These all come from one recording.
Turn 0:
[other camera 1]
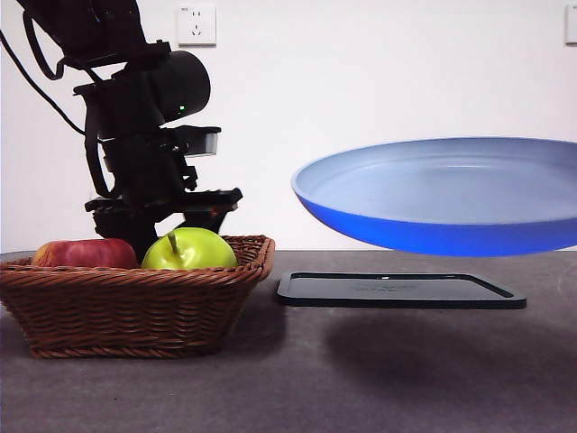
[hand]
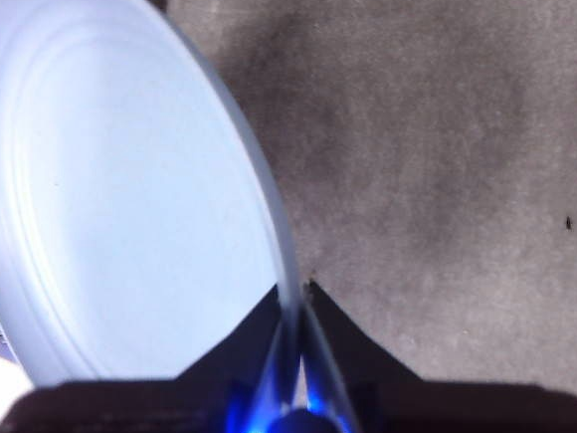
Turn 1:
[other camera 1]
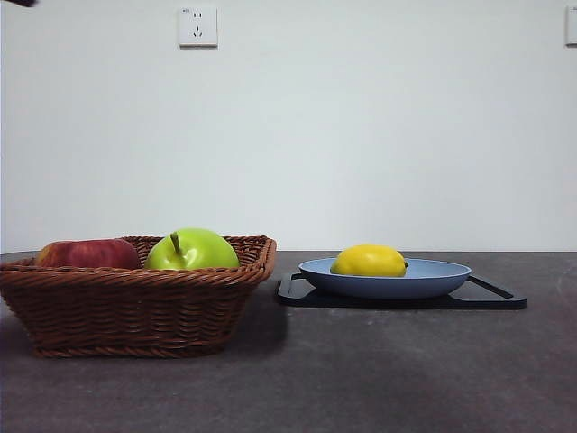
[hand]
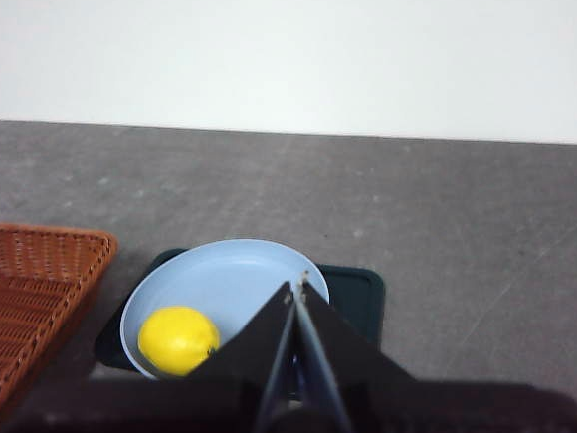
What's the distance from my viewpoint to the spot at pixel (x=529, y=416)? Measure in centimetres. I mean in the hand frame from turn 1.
roughly 5.3 cm
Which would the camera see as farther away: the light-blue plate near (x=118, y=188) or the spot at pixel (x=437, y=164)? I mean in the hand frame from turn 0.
the spot at pixel (x=437, y=164)
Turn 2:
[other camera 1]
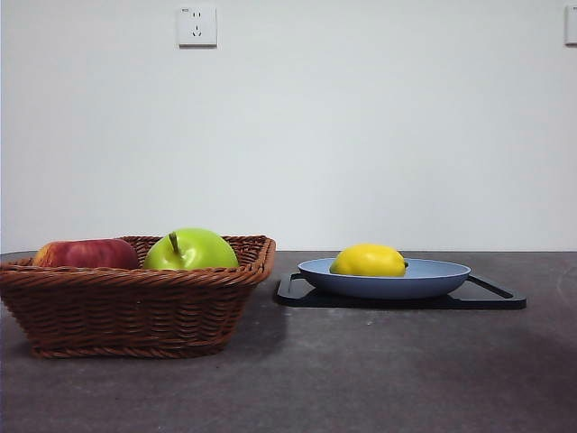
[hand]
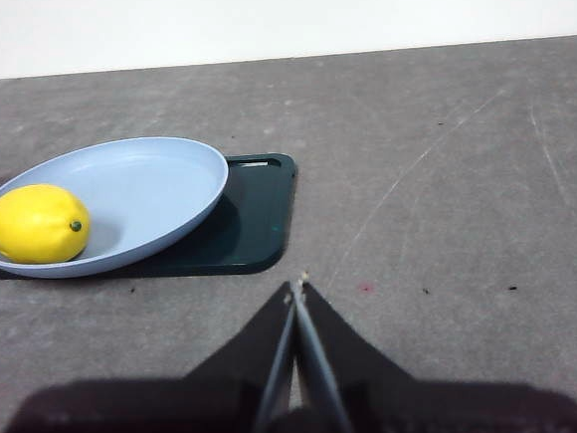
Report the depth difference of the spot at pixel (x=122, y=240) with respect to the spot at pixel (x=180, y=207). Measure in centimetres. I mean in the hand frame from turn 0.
roughly 2.6 cm
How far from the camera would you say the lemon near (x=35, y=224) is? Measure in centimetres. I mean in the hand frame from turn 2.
roughly 29.6 cm
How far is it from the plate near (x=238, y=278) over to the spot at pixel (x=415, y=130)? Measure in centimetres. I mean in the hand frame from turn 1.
roughly 43.9 cm
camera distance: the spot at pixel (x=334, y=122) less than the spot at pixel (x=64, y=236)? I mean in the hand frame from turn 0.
no
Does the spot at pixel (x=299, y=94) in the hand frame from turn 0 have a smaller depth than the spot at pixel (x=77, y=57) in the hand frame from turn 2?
yes
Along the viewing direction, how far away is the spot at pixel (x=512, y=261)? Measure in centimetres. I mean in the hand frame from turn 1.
roughly 50.4 cm
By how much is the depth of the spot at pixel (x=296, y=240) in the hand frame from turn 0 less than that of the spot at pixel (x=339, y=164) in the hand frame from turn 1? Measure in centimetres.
43.8 cm
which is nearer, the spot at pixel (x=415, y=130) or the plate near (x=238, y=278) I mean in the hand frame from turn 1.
the plate near (x=238, y=278)
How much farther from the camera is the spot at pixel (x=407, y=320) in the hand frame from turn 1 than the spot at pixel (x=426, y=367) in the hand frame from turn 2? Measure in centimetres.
20.7 cm
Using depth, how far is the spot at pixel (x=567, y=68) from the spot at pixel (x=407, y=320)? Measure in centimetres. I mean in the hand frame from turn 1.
roughly 48.8 cm
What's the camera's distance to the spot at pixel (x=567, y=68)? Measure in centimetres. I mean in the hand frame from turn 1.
roughly 66.0 cm
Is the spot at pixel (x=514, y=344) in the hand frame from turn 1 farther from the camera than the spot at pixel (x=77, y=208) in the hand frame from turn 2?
yes
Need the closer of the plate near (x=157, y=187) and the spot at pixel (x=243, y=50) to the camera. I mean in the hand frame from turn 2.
the plate near (x=157, y=187)
